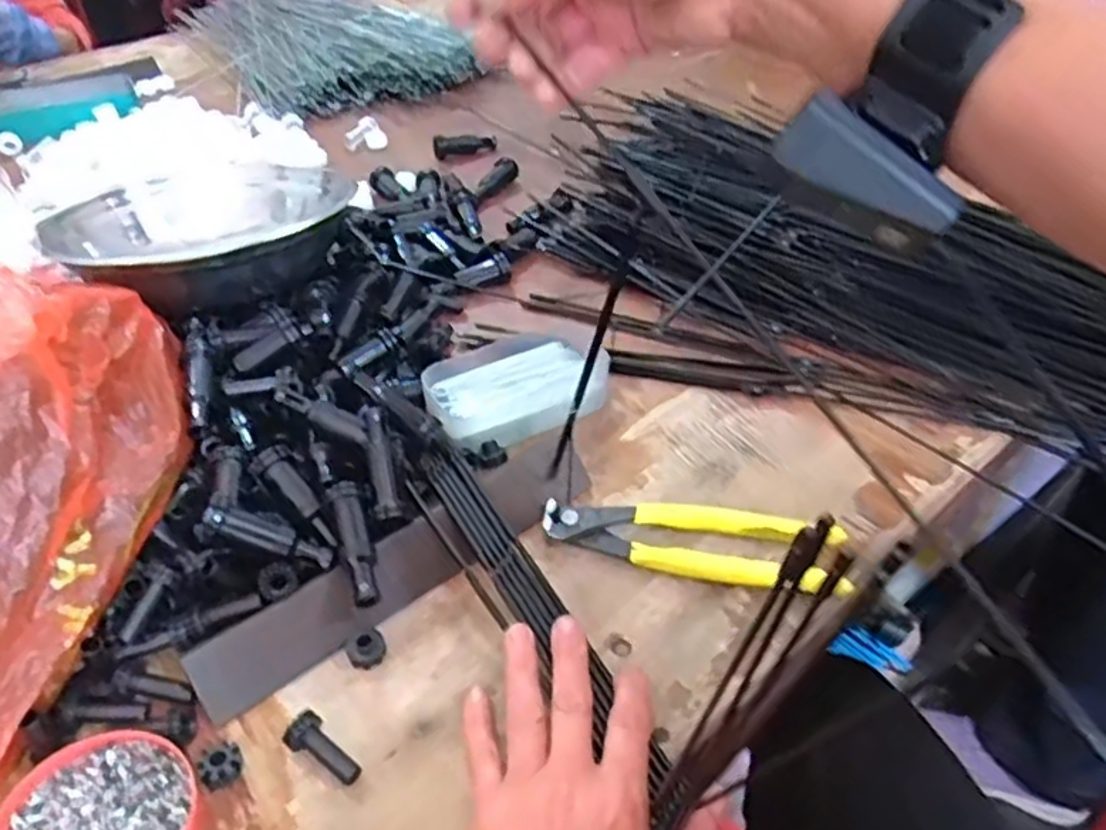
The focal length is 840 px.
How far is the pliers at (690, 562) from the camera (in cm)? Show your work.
Opposite edges: (545, 501), (792, 541)
Real span across the view ≈ 14.1 cm
Span in the image = sqrt((792 - 545)^2 + (541 - 501)^2) = 250 px
Depth = focal length * real span / span in the image = 840 * 14.1 / 250 = 47.4 cm
